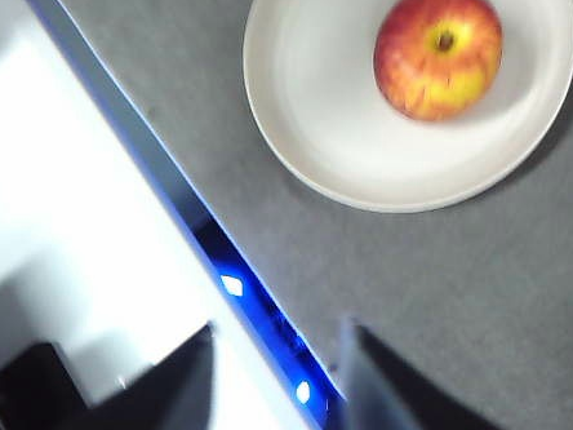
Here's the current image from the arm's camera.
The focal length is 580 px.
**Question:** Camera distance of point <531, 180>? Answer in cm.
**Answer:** 35.5 centimetres.

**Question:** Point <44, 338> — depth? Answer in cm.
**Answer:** 42.2 centimetres.

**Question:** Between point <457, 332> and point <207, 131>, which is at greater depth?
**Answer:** Point <207, 131>.

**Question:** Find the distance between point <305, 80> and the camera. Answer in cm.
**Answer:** 39.8 centimetres.

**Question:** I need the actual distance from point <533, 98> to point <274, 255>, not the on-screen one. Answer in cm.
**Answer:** 18.8 centimetres.

